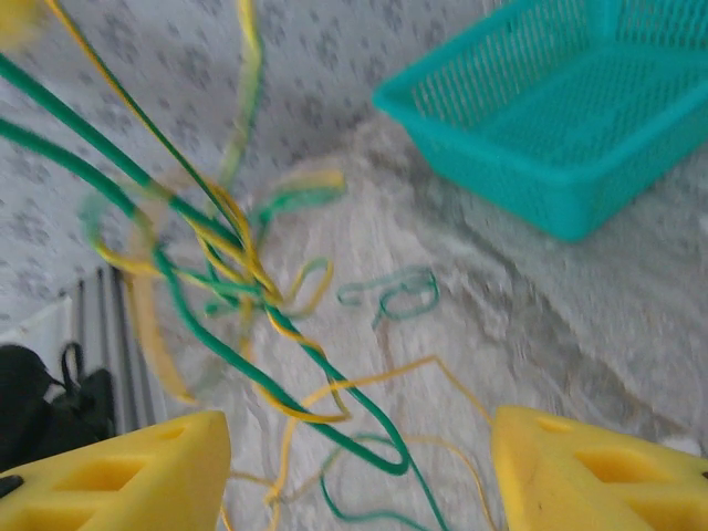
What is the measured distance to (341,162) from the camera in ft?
1.903

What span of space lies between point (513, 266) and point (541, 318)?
5.7 centimetres

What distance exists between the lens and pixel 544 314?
0.327 metres

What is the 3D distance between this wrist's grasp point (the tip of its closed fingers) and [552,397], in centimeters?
23.8

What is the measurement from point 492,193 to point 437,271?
8.8 cm

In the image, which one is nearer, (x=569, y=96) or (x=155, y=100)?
(x=569, y=96)

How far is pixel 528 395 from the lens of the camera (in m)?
0.292

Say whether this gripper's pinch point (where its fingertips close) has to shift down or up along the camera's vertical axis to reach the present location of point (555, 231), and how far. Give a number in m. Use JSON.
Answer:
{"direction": "up", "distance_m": 0.064}

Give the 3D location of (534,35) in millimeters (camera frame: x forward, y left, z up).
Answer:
(491, -206, 264)

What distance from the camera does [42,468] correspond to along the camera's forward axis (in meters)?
0.068

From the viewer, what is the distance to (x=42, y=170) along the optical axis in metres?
0.523

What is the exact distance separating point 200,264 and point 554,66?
49.5cm

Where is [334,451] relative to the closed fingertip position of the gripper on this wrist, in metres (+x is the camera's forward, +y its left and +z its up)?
(0.220, 0.016, -0.100)

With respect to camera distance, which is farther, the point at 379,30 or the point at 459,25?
the point at 459,25

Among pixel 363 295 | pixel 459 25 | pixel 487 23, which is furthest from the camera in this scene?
pixel 459 25

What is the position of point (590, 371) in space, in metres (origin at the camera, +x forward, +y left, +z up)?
(0.288, -0.158, -0.071)

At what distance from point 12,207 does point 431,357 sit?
53.9 centimetres

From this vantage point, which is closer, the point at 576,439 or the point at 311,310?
the point at 576,439

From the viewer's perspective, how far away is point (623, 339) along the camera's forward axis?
294 millimetres

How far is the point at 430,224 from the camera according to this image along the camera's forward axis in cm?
43.8

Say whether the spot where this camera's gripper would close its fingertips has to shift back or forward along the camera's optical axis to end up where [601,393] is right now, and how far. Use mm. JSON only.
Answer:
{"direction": "forward", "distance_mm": 183}

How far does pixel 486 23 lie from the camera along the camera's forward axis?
459 millimetres

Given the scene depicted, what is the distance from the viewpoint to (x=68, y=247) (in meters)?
0.584

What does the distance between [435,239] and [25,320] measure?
0.568 meters

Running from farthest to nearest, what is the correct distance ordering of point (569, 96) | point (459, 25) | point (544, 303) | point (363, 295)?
1. point (459, 25)
2. point (569, 96)
3. point (363, 295)
4. point (544, 303)

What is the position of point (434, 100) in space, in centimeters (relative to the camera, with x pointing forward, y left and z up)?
(46.8, -8.5, 18.0)

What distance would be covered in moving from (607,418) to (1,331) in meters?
0.723
